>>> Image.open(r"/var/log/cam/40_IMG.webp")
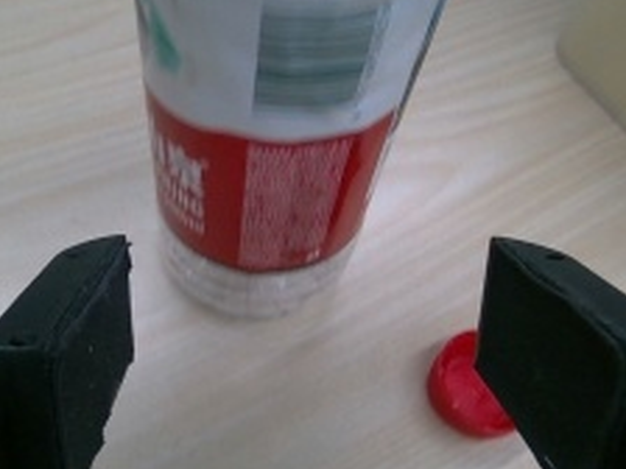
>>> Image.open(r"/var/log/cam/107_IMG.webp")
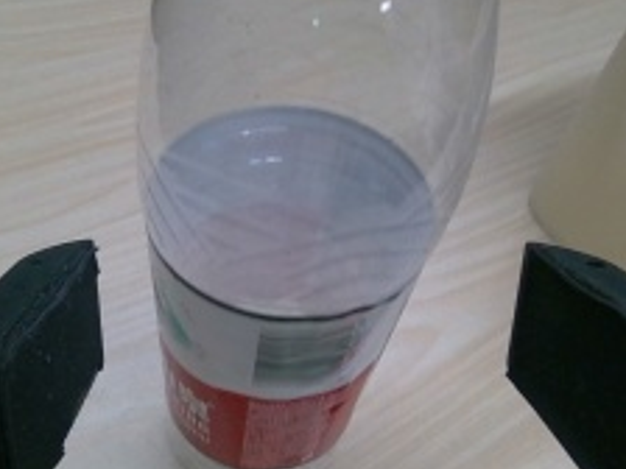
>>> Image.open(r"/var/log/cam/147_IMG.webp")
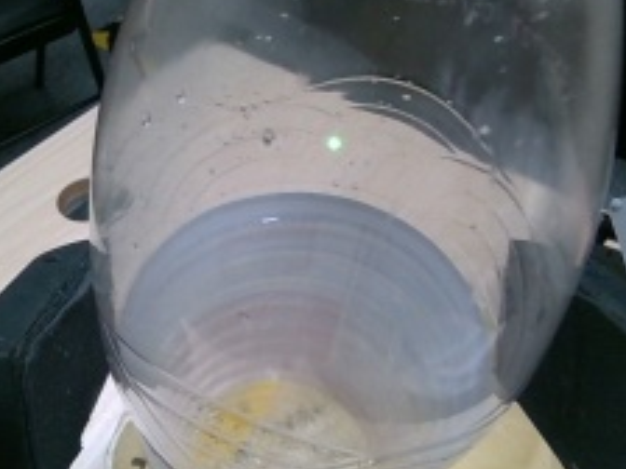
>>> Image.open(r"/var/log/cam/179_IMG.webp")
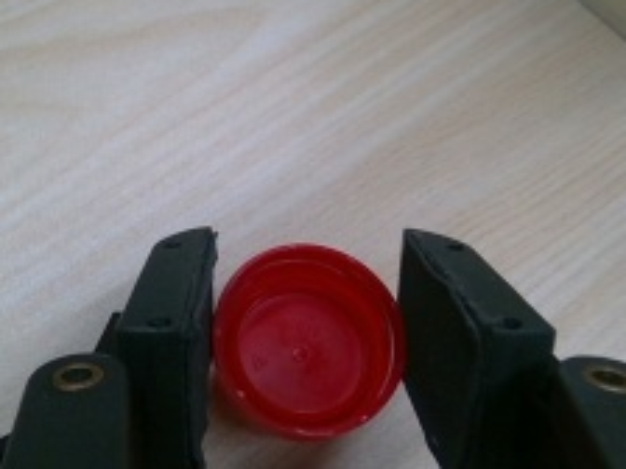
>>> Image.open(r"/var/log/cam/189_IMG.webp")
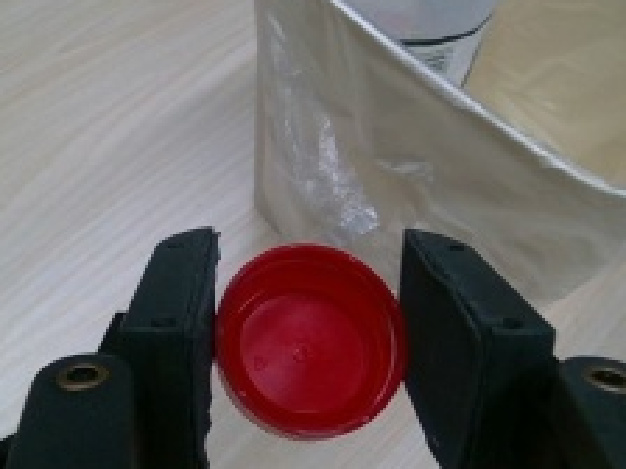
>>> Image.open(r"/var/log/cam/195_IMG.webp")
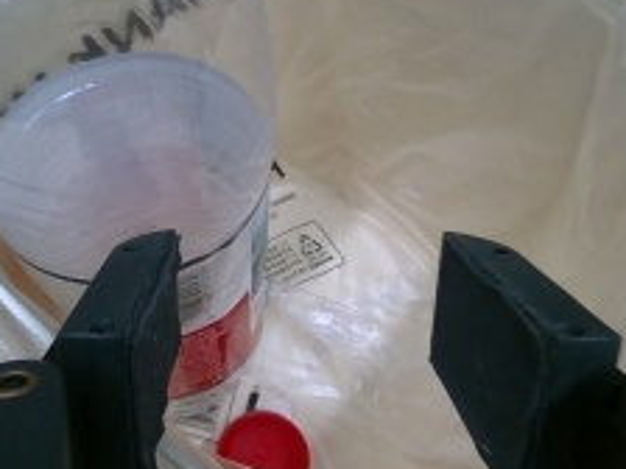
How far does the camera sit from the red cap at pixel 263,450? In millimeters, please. 213 mm
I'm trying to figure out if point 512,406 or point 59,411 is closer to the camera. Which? point 59,411
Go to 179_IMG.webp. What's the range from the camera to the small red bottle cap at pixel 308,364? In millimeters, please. 92 mm
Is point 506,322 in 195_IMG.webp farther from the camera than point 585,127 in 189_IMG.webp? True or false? false
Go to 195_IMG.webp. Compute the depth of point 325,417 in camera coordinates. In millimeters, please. 234 mm
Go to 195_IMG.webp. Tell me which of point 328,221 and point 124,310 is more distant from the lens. point 328,221
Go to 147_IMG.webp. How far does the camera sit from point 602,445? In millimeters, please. 81 mm
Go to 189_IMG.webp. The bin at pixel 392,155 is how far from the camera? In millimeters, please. 185 mm
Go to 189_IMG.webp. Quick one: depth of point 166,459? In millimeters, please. 76 mm
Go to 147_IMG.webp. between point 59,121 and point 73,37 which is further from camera point 73,37
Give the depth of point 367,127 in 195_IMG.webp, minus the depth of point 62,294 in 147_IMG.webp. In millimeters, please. 167 mm
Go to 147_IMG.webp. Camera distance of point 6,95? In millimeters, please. 1471 mm
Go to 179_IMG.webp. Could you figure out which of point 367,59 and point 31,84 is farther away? point 367,59
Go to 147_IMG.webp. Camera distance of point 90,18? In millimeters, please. 1679 mm
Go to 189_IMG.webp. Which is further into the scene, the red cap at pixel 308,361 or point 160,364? the red cap at pixel 308,361
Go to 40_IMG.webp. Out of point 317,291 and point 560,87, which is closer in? point 317,291
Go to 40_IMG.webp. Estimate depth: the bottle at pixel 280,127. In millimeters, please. 121 mm
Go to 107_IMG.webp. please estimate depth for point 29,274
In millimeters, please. 84 mm
